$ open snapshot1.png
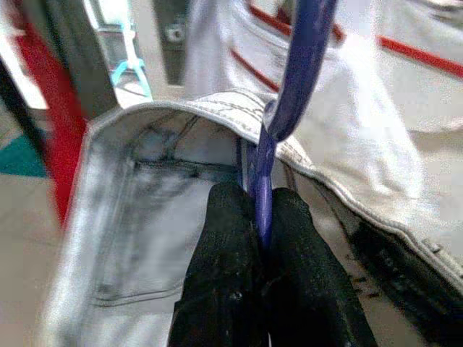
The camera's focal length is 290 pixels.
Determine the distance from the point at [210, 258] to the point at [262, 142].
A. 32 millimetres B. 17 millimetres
A
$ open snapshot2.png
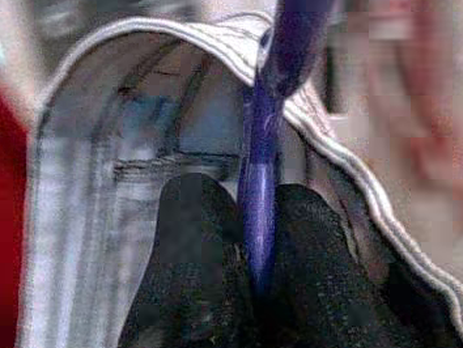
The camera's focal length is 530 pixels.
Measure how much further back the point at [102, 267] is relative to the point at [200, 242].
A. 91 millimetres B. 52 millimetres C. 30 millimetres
A
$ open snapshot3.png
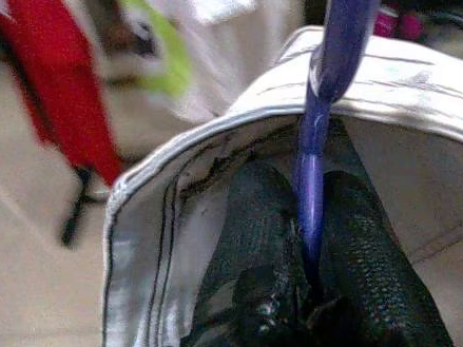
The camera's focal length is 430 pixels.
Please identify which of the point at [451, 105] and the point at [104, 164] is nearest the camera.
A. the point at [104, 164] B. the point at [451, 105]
B
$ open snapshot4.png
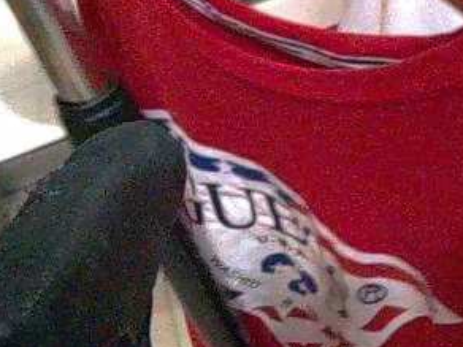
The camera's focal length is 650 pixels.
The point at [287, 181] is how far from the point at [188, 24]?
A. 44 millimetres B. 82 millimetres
B
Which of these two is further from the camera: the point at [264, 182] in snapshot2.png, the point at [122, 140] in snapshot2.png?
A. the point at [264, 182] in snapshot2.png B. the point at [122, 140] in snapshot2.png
B
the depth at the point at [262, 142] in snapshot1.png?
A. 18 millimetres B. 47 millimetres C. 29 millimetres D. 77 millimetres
D
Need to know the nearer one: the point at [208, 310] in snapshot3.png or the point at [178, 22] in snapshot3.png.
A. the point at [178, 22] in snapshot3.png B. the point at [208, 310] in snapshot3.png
B
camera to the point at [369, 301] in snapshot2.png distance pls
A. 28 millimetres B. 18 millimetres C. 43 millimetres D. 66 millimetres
D
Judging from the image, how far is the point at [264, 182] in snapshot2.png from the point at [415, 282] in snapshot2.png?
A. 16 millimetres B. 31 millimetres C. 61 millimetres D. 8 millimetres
B
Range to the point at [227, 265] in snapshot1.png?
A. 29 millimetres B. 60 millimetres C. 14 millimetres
B
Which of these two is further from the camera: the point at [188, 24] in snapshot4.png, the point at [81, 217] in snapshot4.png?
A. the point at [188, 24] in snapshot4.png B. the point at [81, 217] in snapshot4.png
A
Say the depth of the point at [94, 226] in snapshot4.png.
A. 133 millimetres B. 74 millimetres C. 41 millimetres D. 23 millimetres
B
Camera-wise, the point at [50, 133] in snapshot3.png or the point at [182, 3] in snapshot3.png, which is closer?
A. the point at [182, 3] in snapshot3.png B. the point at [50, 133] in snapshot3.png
A
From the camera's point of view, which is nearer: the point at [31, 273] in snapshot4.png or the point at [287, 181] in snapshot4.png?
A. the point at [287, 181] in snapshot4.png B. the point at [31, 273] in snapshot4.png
B
